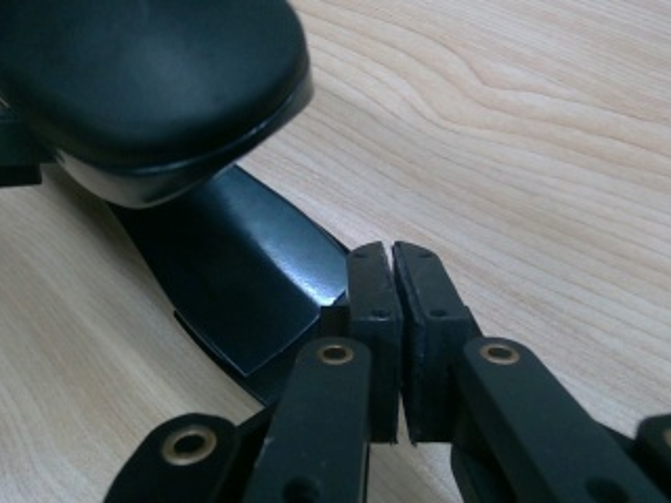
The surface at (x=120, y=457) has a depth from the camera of 5.0 inches.
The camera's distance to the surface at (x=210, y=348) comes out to 5.2 inches.
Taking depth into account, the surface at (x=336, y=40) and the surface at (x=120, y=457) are 7.1 inches apart.
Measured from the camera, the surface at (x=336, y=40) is 8.0 inches away.
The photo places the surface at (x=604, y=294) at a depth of 5.2 inches.
